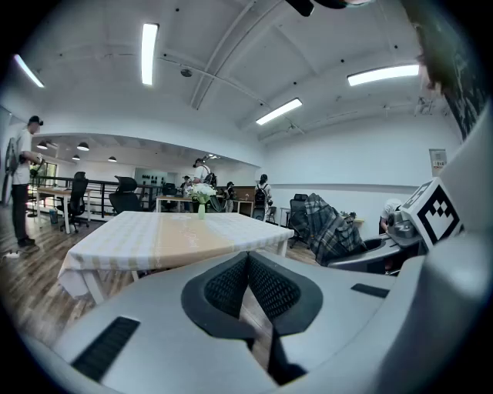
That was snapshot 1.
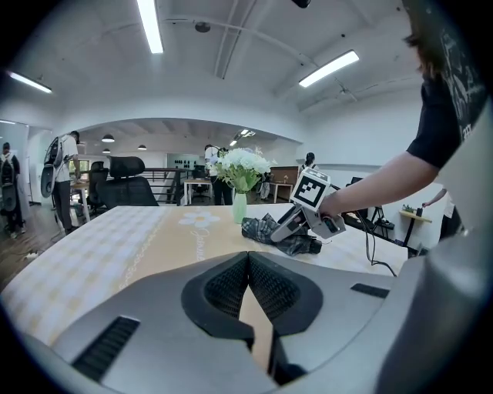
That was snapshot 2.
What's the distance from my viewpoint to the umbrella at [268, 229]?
Approx. 1.1 feet
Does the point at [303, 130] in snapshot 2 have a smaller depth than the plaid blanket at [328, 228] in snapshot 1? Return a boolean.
False
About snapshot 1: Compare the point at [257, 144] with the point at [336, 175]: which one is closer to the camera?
The point at [336, 175]
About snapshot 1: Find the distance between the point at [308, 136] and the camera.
Approx. 9.8 feet
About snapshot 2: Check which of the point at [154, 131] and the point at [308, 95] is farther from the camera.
The point at [154, 131]
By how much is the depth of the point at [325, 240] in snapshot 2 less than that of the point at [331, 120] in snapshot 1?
6.3 feet
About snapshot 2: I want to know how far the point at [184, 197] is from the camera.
Approx. 8.6 feet
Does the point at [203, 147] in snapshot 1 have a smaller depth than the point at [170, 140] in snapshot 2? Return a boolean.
True
